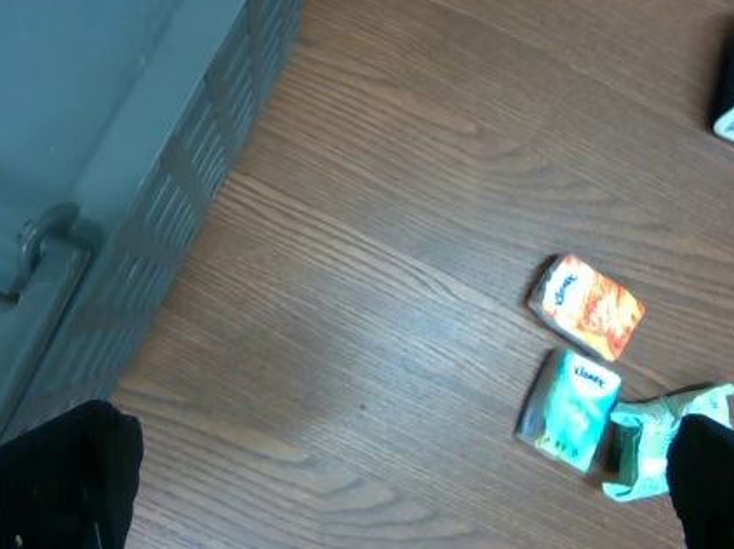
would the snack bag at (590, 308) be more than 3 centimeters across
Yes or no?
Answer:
Yes.
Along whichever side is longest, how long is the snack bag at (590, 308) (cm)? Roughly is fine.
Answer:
8 centimeters.
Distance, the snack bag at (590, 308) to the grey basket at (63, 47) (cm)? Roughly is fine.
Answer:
Close to 42 centimeters.
